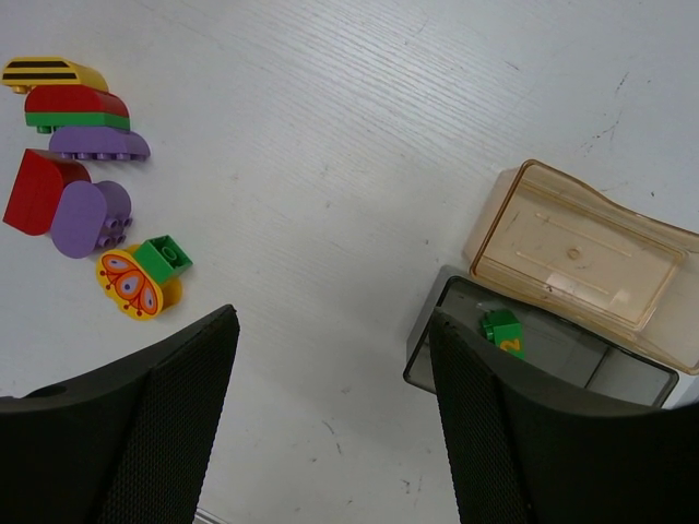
Which side of the image would the red block @ column 45, row 174 move toward on its way to the green lego @ column 158, row 255, the left or the right?
Right
can you tell me if the green lego @ column 158, row 255 is down or up from the red block @ column 45, row 174 in the picture?
Down
Would you say the purple rounded block @ column 93, row 213 is to the left of my fingertips? Reply YES or NO.
YES
